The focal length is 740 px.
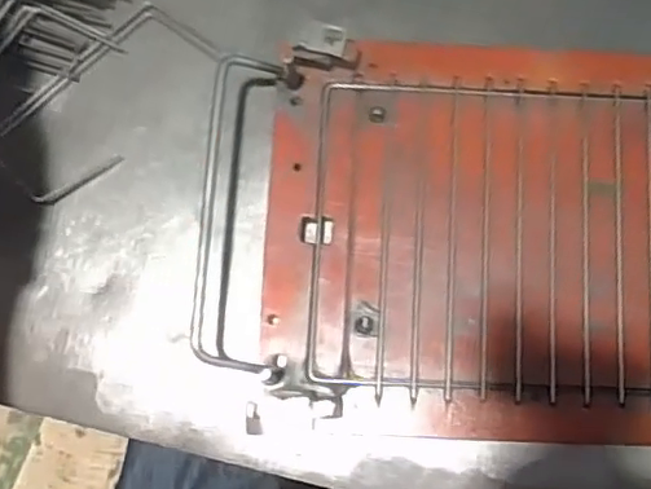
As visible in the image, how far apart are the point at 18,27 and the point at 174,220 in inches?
6.06

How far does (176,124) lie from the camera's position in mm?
485

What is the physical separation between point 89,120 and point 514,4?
10.96 inches

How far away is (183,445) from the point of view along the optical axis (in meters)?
0.442

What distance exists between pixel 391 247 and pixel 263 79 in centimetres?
13.9

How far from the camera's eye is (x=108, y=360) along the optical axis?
45.5cm

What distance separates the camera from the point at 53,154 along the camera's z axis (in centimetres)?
48.3

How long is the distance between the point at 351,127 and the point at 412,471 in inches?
8.27

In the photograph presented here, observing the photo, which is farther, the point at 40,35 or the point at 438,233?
the point at 40,35

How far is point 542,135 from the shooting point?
1.479ft

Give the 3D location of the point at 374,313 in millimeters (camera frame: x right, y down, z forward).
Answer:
(30, 41, 430)

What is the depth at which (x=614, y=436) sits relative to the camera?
0.402 metres

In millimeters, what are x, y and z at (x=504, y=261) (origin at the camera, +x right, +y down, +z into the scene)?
(107, 11, 433)

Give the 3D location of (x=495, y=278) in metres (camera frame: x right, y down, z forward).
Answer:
(0.102, 0.021, 0.432)

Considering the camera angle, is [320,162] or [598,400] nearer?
[598,400]

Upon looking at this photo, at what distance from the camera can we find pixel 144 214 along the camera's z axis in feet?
1.550

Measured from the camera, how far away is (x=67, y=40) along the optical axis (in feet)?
1.629

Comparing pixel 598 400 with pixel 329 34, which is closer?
pixel 598 400

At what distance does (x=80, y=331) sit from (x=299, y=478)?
0.157 m

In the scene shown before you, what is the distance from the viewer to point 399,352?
0.424 m

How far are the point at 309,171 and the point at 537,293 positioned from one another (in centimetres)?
15.6
